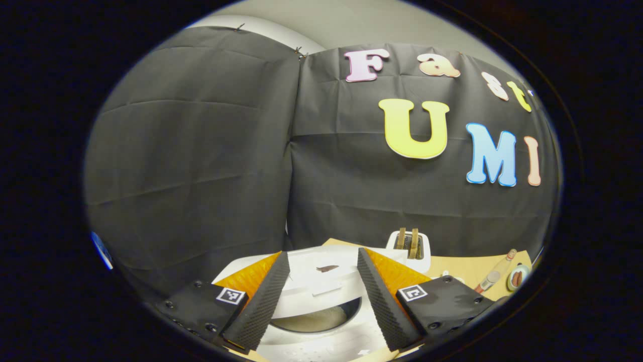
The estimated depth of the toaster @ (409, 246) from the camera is 36.8 cm.
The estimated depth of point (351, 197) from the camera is 80.8 cm.
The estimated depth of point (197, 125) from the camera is 50.0 cm.
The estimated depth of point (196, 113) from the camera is 47.7 cm.
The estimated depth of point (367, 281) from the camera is 10.0 cm.
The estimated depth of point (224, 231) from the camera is 65.7 cm.
